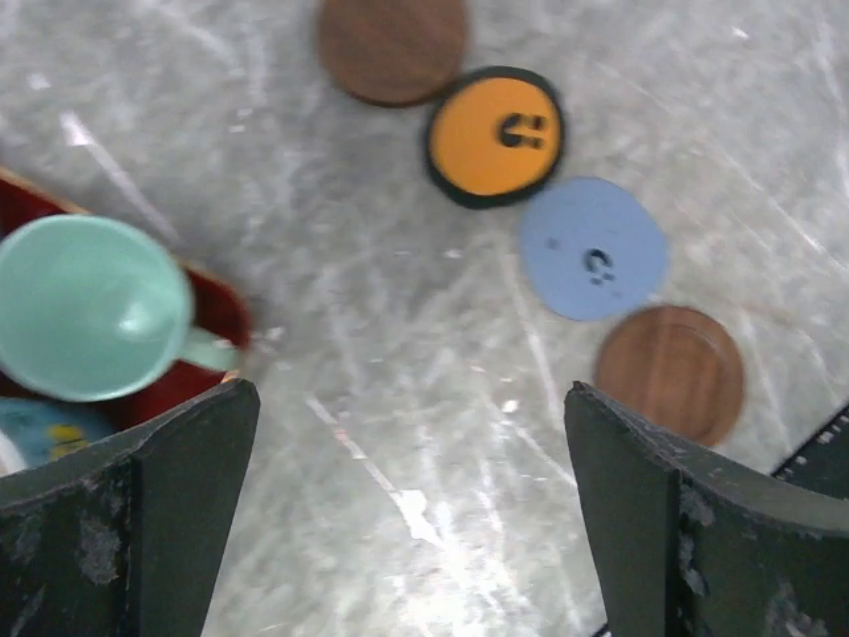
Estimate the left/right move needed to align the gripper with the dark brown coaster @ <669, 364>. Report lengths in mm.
145 millimetres to the right.
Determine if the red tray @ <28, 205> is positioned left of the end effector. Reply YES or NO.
YES.
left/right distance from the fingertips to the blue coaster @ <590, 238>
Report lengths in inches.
3.9 inches to the right.
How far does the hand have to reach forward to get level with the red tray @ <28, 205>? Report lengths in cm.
Approximately 17.1 centimetres.
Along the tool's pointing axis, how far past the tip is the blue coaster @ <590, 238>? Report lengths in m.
Approximately 0.172 metres.
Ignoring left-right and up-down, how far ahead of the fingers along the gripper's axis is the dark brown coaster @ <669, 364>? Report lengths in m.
Approximately 0.113 metres.
